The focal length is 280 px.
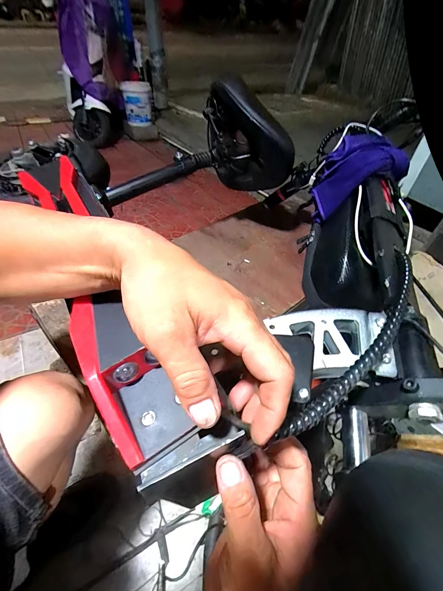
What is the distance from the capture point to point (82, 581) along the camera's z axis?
581mm

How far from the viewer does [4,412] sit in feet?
1.04

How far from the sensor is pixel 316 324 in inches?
12.98

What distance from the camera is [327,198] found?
49.7 cm

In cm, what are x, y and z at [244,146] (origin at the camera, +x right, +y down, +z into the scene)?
(5.6, -35.7, 67.4)

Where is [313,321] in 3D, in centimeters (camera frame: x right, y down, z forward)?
(10.9, 3.0, 33.2)

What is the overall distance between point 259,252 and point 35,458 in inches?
22.87

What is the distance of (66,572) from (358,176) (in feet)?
3.14

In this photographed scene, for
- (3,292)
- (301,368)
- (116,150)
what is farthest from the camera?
(116,150)

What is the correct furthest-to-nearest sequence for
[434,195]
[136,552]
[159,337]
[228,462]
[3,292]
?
[434,195] > [136,552] > [3,292] > [228,462] > [159,337]

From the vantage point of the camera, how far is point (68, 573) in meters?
0.58

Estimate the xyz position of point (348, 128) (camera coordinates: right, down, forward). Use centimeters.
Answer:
(26.4, -34.7, 58.4)

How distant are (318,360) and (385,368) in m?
0.07

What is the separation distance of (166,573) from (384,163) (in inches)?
34.11

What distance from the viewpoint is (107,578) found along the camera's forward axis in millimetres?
554

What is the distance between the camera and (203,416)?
0.18 m

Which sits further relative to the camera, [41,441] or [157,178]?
[157,178]

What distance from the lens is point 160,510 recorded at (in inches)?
24.60

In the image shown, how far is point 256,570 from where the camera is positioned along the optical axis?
183mm

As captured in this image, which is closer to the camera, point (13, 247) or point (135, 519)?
point (13, 247)

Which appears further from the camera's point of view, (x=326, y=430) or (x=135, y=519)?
(x=135, y=519)

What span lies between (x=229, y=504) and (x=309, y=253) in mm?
394

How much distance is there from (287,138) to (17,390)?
25.13 inches
